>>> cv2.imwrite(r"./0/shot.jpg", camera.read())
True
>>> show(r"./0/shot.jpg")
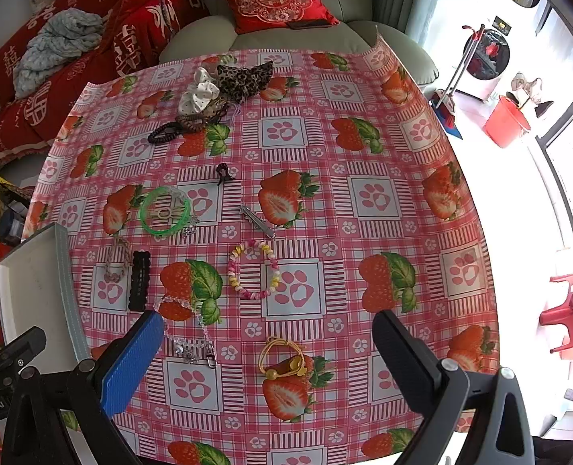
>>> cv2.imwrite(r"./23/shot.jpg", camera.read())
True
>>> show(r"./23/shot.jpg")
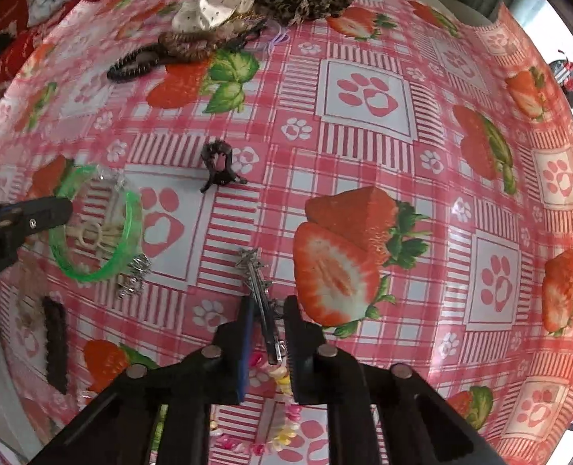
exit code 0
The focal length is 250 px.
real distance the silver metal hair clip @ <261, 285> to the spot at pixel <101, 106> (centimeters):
20.6
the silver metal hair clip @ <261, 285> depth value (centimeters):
12.6
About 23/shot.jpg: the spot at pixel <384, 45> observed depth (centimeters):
17.5
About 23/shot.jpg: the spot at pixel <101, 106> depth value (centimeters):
15.1
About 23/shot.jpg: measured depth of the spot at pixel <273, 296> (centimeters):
13.0
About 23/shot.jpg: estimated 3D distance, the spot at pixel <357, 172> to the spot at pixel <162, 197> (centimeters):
12.2
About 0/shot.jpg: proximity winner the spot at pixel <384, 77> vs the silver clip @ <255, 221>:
silver clip @ <255, 221>
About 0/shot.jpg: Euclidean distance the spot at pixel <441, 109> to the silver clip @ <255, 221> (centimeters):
141.7
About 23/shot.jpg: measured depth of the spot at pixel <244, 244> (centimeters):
13.5
